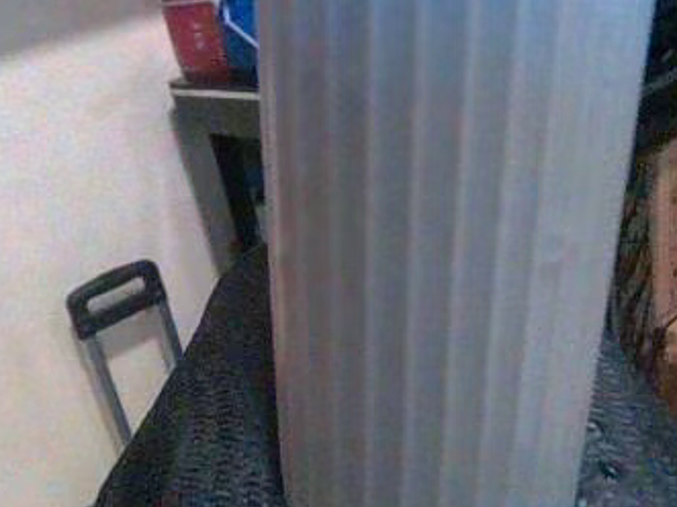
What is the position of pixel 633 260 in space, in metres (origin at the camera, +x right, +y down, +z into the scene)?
(0.284, 0.006, 0.813)

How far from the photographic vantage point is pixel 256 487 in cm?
6.1

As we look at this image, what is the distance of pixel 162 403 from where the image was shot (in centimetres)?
7.0

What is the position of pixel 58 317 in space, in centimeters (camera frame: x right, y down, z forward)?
(-41.1, 9.4, 121.9)

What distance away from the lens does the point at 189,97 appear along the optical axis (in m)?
1.156

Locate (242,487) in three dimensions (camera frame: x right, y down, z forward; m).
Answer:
(-0.007, 0.017, 0.061)

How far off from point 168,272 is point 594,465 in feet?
4.215

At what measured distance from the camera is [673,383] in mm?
819

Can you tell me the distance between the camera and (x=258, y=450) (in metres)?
0.063

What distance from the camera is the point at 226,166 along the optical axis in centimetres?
121.7

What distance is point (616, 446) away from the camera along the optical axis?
66 mm

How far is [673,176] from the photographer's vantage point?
84.8cm

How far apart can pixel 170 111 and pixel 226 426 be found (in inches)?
49.04

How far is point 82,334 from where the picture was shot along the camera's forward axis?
118.5 cm
